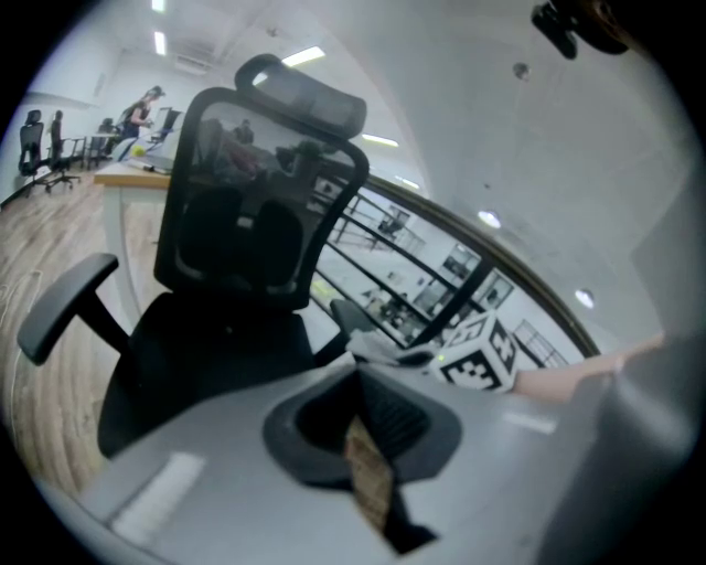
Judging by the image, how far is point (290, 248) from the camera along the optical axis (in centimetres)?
43.6

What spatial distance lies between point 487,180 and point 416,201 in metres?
4.056

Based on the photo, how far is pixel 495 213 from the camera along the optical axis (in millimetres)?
2786

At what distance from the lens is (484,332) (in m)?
0.139

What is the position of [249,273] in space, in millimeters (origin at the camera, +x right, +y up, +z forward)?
(-285, 27, 409)

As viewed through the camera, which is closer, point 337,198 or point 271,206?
point 271,206

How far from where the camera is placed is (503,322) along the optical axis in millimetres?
154

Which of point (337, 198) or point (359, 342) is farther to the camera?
point (337, 198)

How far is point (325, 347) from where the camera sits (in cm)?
44.1

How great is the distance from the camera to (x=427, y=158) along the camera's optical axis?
2416mm

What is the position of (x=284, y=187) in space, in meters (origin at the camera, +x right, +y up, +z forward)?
(-0.177, 0.243, 0.367)

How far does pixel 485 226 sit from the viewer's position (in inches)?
181.89

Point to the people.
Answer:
(141, 108)

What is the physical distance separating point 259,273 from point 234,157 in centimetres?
30.4

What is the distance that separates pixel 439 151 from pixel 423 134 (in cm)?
72.3

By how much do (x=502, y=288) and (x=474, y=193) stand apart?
3.541m

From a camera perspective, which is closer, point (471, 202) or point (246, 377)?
point (246, 377)

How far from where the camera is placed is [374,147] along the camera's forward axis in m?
4.072
